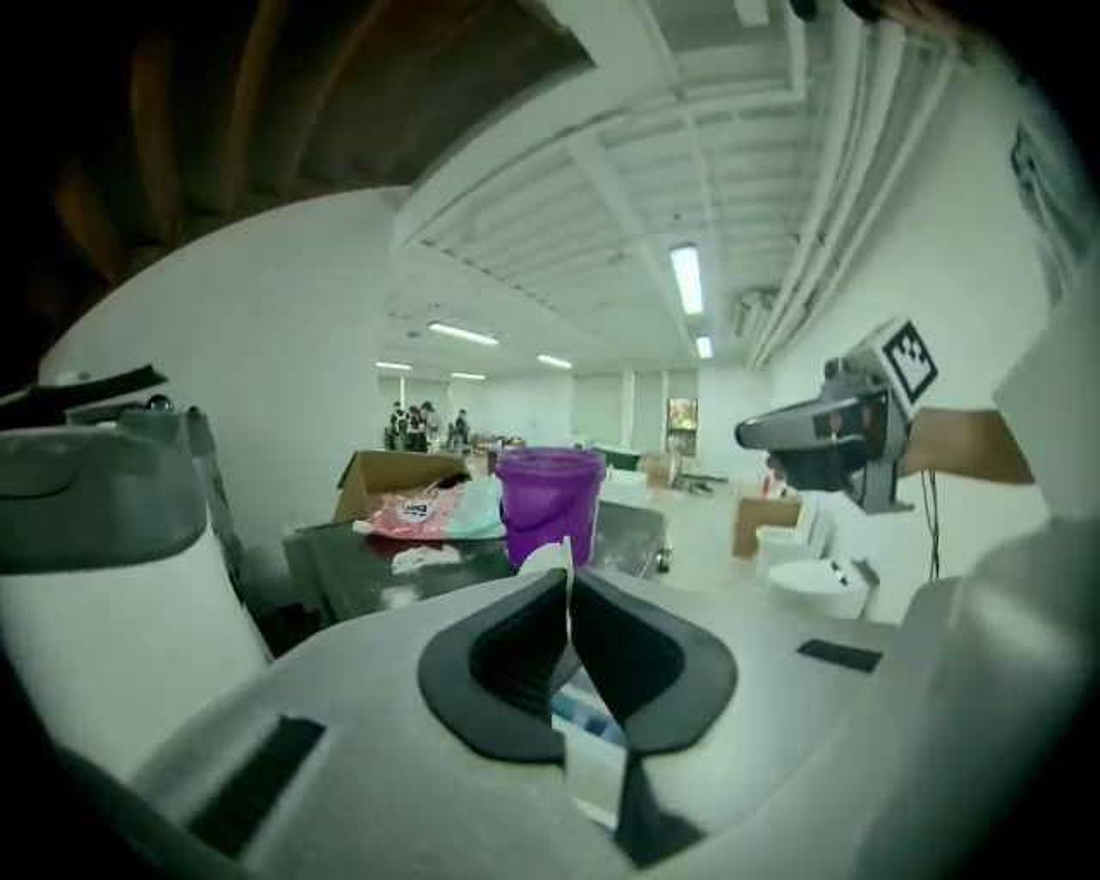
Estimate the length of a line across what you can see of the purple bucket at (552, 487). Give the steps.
True size ≈ 13.0 cm
Edge pixels: (502, 507), (597, 507)
Apparent size = 597 − 502 = 95 px
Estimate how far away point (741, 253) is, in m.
1.724
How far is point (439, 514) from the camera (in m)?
0.423
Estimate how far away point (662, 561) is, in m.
0.469
